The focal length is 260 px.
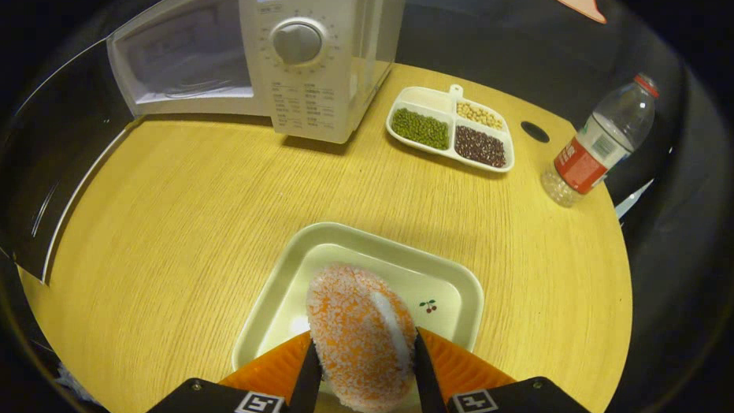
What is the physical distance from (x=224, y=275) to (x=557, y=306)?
0.308 m

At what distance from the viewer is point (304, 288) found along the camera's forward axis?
175mm

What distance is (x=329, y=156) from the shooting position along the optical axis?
24.9 cm

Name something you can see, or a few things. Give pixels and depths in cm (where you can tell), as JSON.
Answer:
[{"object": "round wooden table", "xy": [190, 215], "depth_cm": 19.4}, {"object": "pale square plate", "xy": [347, 254], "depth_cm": 19.3}, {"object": "water bottle", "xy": [596, 144]}, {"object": "microwave", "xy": [302, 41], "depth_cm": 13.7}]

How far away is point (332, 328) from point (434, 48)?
0.597 metres

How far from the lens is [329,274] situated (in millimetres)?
126

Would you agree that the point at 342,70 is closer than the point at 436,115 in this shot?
Yes

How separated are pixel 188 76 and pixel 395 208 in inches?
16.11

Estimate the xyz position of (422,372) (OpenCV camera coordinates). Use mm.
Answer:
(27, 89, 93)

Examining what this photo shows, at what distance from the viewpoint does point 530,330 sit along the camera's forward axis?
0.164 metres

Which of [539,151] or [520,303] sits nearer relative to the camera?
[520,303]

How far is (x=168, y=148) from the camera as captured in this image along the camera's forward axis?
9.42 inches

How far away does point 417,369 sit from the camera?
0.330 ft

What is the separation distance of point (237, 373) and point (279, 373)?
20 mm

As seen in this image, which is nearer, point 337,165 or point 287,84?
point 287,84

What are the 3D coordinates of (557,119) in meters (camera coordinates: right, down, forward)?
(0.406, -0.225, 0.395)

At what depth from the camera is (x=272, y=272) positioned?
6.44 inches

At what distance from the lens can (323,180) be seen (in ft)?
0.756
